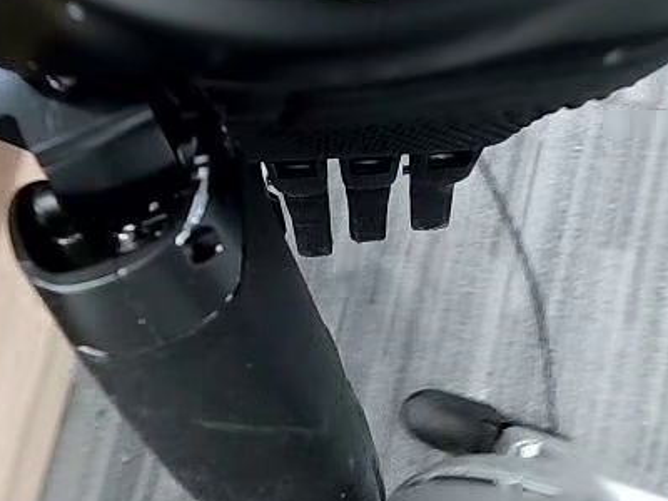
Depth estimate for the spot at pixel (x=137, y=65), please. Use m. Just the number.
0.054
Depth estimate for the spot at pixel (x=441, y=131), please. Use m. Just the number.
0.069
Depth estimate for the spot at pixel (x=119, y=294), please. Use m. Just the number.
0.066
Depth estimate for the spot at pixel (x=662, y=5), please. Use m. Just the number.
0.055
Depth estimate for the spot at pixel (x=617, y=471), please. Use m. Just the number.
0.558
Depth estimate for the spot at pixel (x=227, y=465), please. Use m. Just the number.
0.094
What distance is the spot at pixel (x=256, y=388) from the camera at, in m? Just the number.
0.086
